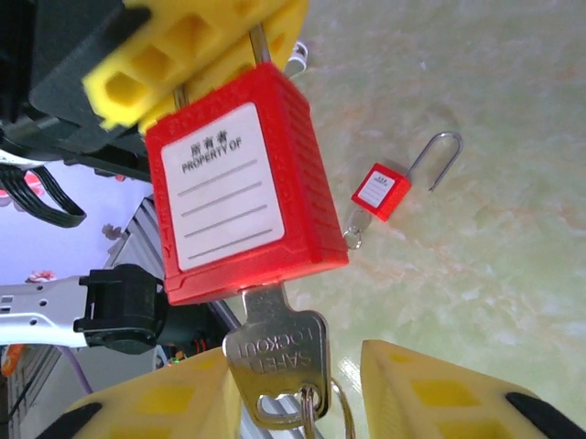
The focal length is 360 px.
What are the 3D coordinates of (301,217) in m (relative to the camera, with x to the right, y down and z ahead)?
(0.001, -0.001, 0.068)

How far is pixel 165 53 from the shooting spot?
0.290 feet

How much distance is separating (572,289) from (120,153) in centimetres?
28.8

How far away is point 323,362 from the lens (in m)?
0.09

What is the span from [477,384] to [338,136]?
380 millimetres

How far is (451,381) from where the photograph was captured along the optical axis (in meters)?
0.07

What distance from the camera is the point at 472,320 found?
0.28 m

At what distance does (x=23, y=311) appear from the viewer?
329 millimetres

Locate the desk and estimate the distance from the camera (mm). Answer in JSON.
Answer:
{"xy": [513, 238], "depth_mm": 276}

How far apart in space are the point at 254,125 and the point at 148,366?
54.8 centimetres

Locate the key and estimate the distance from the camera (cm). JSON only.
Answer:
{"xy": [275, 352], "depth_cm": 8.6}

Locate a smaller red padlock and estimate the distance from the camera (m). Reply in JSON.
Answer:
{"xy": [380, 190], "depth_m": 0.340}

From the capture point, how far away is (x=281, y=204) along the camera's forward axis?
0.07m

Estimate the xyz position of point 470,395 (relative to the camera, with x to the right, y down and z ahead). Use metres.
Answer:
(0.033, 0.033, 0.066)

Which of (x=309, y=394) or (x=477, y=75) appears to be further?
(x=477, y=75)

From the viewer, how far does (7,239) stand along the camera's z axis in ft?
1.94

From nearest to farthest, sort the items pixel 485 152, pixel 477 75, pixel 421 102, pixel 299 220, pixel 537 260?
pixel 299 220
pixel 537 260
pixel 485 152
pixel 477 75
pixel 421 102

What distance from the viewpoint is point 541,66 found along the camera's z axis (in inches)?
11.87

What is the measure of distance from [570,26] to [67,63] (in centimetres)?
37.9
